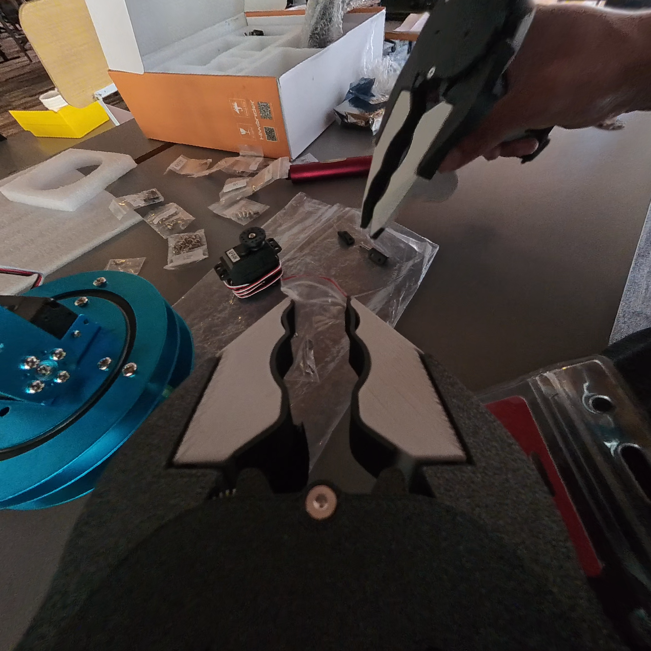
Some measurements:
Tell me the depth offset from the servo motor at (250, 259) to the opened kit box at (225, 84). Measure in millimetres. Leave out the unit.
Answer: 105
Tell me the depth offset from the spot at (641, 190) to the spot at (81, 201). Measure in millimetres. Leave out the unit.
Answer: 70
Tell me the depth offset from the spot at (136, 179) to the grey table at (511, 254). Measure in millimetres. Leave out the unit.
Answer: -134
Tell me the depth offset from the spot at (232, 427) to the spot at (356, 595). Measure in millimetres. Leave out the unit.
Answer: -29
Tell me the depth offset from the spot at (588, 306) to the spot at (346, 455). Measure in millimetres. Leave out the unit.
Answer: -42
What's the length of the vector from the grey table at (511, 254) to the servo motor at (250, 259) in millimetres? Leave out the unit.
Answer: 227
